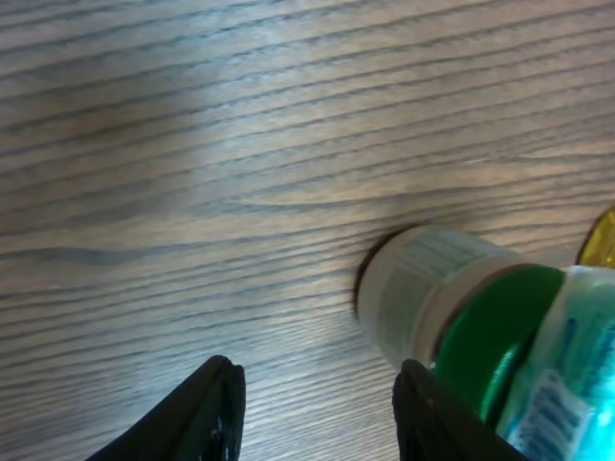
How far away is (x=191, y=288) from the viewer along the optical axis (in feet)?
0.545

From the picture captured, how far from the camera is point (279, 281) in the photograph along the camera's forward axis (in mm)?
177

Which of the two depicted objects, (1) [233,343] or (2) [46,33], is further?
(1) [233,343]

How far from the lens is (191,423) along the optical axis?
0.219ft

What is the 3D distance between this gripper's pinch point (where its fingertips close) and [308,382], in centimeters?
10.7

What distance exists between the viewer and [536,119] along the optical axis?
198 millimetres

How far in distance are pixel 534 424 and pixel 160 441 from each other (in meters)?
0.093

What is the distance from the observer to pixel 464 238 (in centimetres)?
16.6

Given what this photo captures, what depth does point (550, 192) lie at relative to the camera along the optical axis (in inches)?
8.38

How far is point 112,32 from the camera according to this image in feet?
0.443

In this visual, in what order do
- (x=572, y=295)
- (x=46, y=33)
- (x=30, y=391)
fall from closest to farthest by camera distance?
(x=572, y=295) → (x=46, y=33) → (x=30, y=391)

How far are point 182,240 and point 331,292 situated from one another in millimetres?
69

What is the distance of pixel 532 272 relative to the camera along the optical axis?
12.9 cm

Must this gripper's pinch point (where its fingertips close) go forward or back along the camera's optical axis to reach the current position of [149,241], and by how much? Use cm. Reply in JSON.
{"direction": "forward", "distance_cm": 6.1}

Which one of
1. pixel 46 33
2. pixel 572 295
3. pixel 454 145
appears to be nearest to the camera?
pixel 572 295

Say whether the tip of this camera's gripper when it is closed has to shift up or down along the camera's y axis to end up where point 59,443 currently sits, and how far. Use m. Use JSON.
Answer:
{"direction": "down", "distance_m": 0.051}

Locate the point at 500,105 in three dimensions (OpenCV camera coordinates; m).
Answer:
(0.089, -0.057, 0.189)

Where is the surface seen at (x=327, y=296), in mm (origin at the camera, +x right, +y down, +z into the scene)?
(9, 30, 187)

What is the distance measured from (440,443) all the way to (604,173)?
0.220m

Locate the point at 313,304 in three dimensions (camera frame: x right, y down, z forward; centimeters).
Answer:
(0.3, 3.3, 18.5)

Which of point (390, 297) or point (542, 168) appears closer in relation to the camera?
point (390, 297)

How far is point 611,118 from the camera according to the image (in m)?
0.213

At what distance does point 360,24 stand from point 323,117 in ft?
0.123

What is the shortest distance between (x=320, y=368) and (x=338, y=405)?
0.083 feet

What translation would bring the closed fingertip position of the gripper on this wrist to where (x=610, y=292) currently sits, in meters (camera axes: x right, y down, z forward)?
(0.069, -0.020, -0.002)

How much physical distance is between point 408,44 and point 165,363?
0.163 metres

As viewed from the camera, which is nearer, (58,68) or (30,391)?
(58,68)
